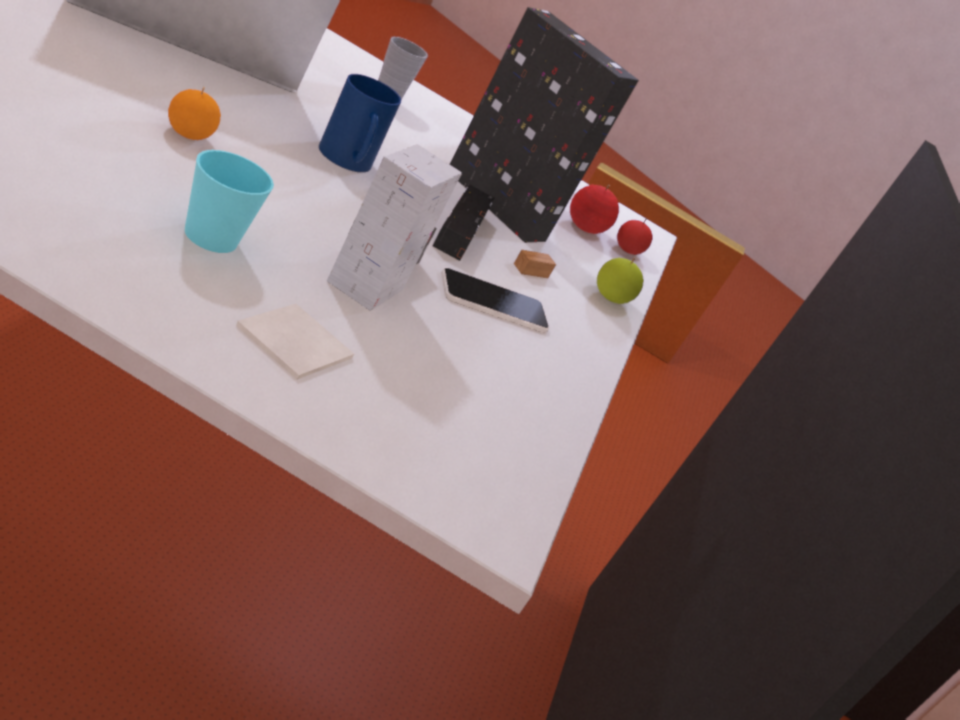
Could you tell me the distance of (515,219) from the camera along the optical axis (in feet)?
5.311

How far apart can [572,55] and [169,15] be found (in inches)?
23.59

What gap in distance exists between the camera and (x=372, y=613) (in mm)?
1992

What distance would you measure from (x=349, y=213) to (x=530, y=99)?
1.154 ft

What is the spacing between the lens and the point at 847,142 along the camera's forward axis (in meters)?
4.369

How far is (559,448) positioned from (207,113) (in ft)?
2.060

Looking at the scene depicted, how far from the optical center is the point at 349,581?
79.92 inches

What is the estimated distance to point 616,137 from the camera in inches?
198.29

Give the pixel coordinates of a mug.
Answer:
(359, 123)

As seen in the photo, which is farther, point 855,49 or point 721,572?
point 855,49

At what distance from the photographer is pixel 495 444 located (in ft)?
3.764

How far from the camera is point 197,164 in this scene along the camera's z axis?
1147 mm

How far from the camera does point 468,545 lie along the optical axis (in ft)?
3.261

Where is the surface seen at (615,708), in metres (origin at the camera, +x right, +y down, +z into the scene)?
(0.202, 0.519, 1.560)

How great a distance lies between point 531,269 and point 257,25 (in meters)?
0.546

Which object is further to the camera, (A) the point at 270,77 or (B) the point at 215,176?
(A) the point at 270,77

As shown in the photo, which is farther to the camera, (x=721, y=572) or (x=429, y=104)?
(x=429, y=104)

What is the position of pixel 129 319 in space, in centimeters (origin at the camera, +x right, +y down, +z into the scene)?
(-34.5, -4.0, 103.0)
